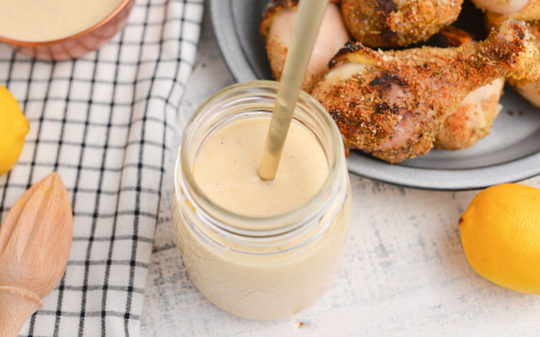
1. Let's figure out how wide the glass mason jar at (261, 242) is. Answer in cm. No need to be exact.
About 8 cm across.
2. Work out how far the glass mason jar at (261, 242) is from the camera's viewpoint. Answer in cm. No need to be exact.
Its depth is about 29 cm.
